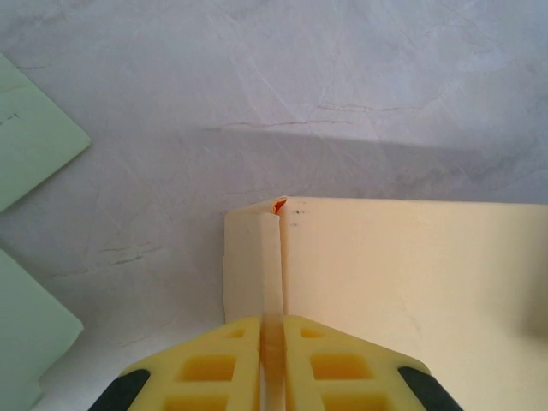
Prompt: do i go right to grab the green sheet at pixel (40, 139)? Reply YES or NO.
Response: NO

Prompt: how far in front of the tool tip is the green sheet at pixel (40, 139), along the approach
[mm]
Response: Around 32 mm forward.

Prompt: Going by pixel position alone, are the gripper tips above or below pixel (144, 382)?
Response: The gripper tips appear above pixel (144, 382) in the 2D image.

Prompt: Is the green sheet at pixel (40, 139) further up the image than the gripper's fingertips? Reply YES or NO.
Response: YES.

